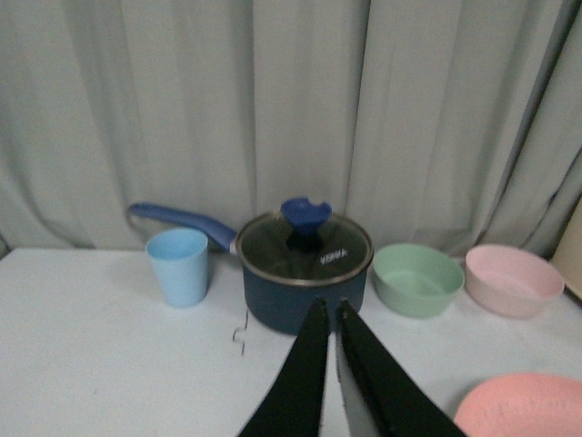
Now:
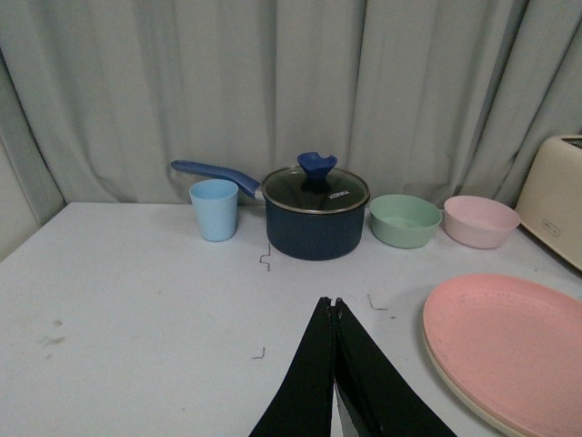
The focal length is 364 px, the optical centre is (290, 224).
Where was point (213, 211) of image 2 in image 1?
[174, 273]
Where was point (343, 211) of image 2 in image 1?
[338, 281]
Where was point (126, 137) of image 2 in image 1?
[72, 175]
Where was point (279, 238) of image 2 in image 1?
[259, 308]
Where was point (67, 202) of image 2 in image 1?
[11, 248]
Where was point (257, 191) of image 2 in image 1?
[232, 246]
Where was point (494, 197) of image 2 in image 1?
[525, 243]
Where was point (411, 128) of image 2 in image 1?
[425, 167]
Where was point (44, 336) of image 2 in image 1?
out of view
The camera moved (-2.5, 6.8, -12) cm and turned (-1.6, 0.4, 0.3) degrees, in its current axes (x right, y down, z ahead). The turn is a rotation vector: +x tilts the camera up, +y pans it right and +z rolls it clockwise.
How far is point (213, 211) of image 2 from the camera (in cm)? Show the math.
Match in image 1: (174, 273)
Lens distortion: small
Without the rotation = (174, 273) rotated by (1.6, -0.4, -0.3) degrees = (172, 263)
Parallax in y = 263 − 211 = 52 px
Pixels from centre = 263 − 224 = 39 px
Depth = (focal length × move down − pixels from centre × move ahead) / parallax = (364 × 6.8 − 39 × (-12)) / 52 = (2475.2 − (-468)) / 52 = 2943.2 / 52 = 56.6 cm
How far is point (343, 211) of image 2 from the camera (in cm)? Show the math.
Match in image 1: (338, 281)
Lens distortion: small
Without the rotation = (338, 281) rotated by (1.6, -0.4, -0.3) degrees = (336, 270)
Parallax in y = 270 − 211 = 59 px
Pixels from centre = 270 − 224 = 46 px
Depth = (focal length × move down − pixels from centre × move ahead) / parallax = (364 × 6.8 − 46 × (-12)) / 59 = (2475.2 − (-552)) / 59 = 3027.2 / 59 = 51.3 cm
